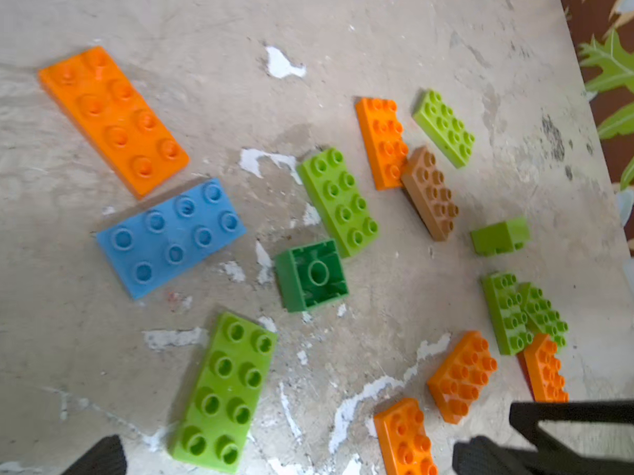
Question: Numbering the items starting from the image's right edge, which gets number 1, the orange brick at x=409, y=464 or the blue brick at x=172, y=238?
Answer: the orange brick

Question: If sunlight bounced off a mirror at the blue brick at x=172, y=238 and landed on the tan brick at x=431, y=193, which way in the frame would the reflected light travel, right or left?
Answer: right

Question: In pixel coordinates where y counts downward from the top row, which of the dark green square at x=311, y=275 or the orange brick at x=409, y=464 has the larger y value?
Answer: the orange brick

Question: Listing the lime green brick at x=223, y=393 and the orange brick at x=409, y=464 by position from left to right, someone accidentally reversed the order. Which ended up first, the lime green brick at x=223, y=393 or the orange brick at x=409, y=464?
Answer: the orange brick

Question: To slide the tan brick at x=431, y=193 away from the centre of the photo, which side of it should I push, left or right?
Answer: left

